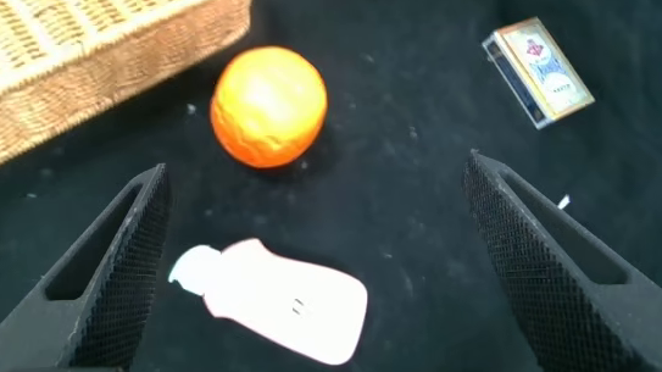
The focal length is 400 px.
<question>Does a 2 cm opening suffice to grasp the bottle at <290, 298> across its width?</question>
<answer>No</answer>
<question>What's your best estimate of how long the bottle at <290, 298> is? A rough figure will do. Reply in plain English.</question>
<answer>At full length, the bottle at <290, 298> measures close to 11 cm.</answer>
